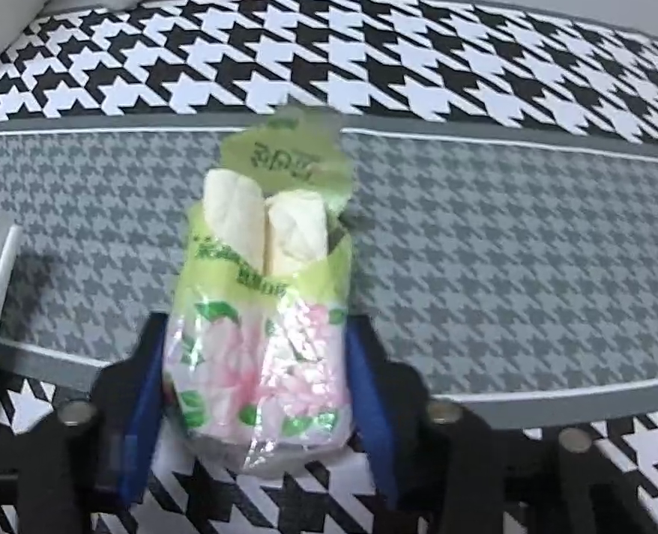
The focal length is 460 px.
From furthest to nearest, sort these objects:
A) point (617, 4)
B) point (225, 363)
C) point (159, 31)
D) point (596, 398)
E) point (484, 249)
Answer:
point (617, 4)
point (159, 31)
point (484, 249)
point (596, 398)
point (225, 363)

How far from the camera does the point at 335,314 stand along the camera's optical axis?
0.114 meters

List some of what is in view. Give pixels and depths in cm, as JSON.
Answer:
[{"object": "green flowered tissue pack", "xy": [258, 296], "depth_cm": 10.9}]

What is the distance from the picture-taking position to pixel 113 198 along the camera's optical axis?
6.30 inches

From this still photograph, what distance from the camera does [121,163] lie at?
0.169 m

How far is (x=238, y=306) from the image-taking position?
10.3 cm

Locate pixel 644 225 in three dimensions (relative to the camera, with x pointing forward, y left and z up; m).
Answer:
(0.158, -0.133, 0.012)

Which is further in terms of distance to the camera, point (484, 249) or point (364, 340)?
point (484, 249)

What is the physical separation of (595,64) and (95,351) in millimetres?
282

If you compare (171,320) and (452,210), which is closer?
(171,320)

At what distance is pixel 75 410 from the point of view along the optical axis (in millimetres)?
72

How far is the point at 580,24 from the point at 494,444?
11.17 inches

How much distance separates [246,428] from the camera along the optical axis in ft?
0.322

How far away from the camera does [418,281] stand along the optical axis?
14.5 centimetres

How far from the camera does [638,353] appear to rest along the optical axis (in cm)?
13.1

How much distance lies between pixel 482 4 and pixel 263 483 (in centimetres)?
27.8

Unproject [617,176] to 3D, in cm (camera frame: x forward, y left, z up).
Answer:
(17.1, -12.9, 3.4)

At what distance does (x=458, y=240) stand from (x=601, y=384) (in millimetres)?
71
